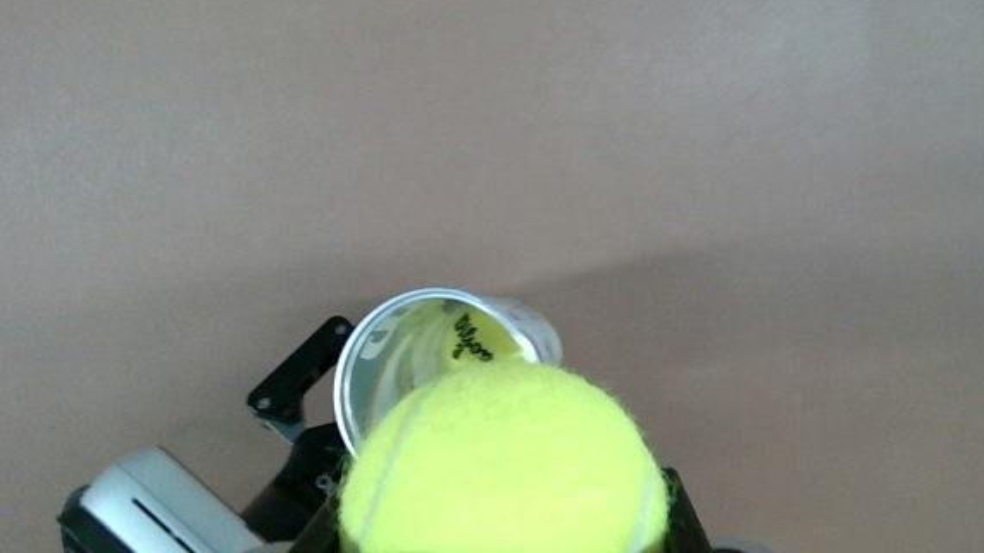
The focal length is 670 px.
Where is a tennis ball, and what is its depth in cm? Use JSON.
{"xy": [504, 515], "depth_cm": 11.0}
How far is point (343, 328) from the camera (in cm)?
31.6
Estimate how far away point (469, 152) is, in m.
0.430
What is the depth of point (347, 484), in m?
0.127
